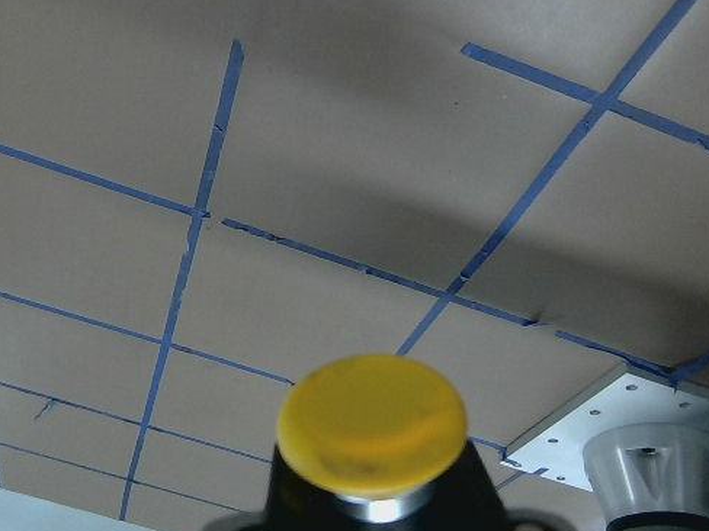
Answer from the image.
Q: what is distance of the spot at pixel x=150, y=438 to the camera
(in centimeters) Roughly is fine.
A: 99 centimeters
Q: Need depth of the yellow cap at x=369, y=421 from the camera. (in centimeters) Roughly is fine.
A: 15 centimeters
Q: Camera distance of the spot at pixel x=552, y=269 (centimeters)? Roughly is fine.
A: 58 centimeters
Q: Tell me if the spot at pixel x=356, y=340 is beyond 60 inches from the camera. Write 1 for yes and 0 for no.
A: 0
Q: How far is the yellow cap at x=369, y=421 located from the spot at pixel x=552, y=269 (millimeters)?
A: 466 millimeters
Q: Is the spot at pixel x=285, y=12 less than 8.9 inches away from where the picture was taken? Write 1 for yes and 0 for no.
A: 0
